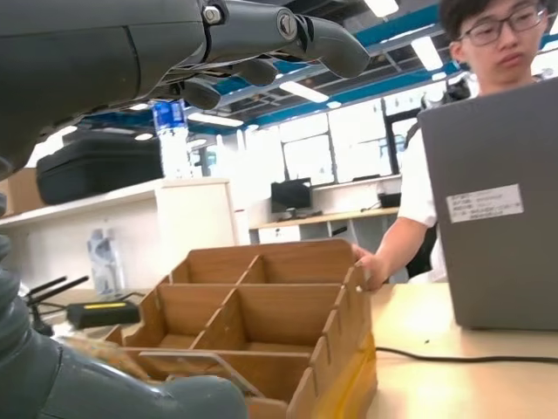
[INFO] estimated depth of the box at (271, 305): 32.6 centimetres
[INFO] Euclidean distance the point at (323, 247) to the box at (271, 305): 7.2 centimetres
[INFO] the point at (236, 261) to the point at (260, 297) straight line: 7.5 centimetres
[INFO] the point at (236, 261) depth estimate: 39.5 centimetres
[INFO] sensor-to-point at (260, 297) distance: 32.9 centimetres
[INFO] more distant of the point at (301, 340) / the point at (270, 258): The point at (270, 258)
